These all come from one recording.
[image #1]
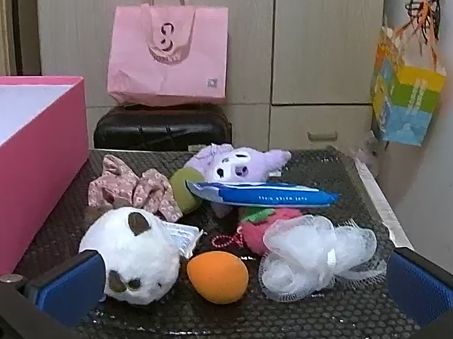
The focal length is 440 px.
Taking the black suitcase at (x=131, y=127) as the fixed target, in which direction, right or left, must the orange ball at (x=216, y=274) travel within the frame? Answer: left
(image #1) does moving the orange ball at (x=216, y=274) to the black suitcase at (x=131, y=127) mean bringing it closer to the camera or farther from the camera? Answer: farther
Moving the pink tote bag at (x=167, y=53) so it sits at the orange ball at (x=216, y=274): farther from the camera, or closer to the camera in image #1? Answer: closer
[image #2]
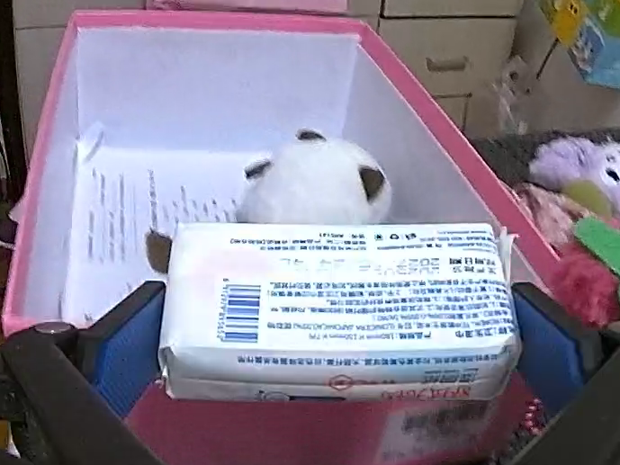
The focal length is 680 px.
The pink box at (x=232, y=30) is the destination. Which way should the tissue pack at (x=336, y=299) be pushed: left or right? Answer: left
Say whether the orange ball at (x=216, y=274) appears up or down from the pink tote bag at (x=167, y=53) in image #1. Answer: down
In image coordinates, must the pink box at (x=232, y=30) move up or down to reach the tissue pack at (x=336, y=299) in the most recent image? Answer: down
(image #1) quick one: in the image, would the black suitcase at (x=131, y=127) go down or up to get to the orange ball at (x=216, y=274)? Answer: down
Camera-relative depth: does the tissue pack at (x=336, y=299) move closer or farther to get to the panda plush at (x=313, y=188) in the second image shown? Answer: farther
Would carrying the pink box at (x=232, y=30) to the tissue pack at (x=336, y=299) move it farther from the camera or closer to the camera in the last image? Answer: closer
